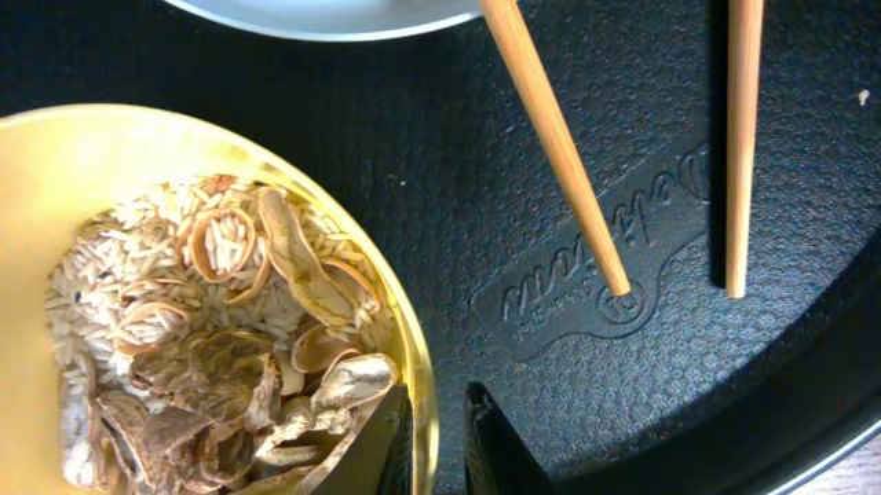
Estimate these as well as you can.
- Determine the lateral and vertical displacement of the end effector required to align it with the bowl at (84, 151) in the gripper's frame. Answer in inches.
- 3.3 in to the left; 1.8 in up
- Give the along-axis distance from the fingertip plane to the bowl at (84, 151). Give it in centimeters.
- 3.3 cm
